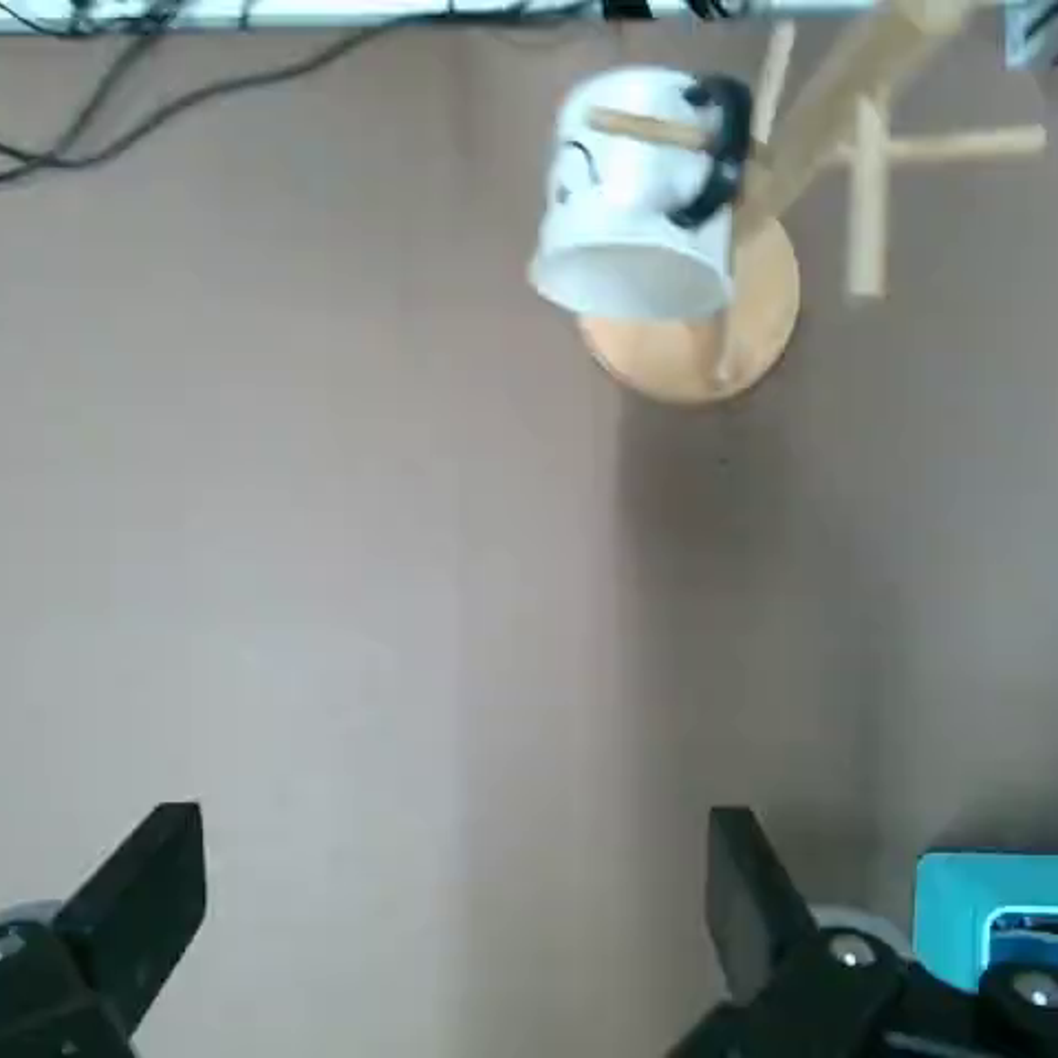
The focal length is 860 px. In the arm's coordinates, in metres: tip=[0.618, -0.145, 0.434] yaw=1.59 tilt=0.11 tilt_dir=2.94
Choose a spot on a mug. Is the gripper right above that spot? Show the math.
Mug: pixel (638, 201)
Going straight down, the gripper lands at: (489, 604)
Offset right in the image ~ 0.066 m
Offset up in the image ~ 0.193 m
Image right, in the arm's axes = (cos(yaw), sin(yaw)) = (cos(1.59), sin(1.59)) = (-0.019, 1.000)
Image up, in the arm's axes = (-sin(yaw), cos(yaw)) = (-1.000, -0.019)
Move = offset right * image right + offset up * image up = 0.066 * (-0.019, 1.000) + 0.193 * (-1.000, -0.019) = (-0.194, 0.062) m
Goal = tip + move = (0.618, -0.145) + (-0.194, 0.062) = (0.424, -0.083) m
Length of the move = sqrt((-0.194)**2 + 0.062**2) = 0.204 m
Lined up (within 0.02 m)? 0.204 >= 0.02, so no
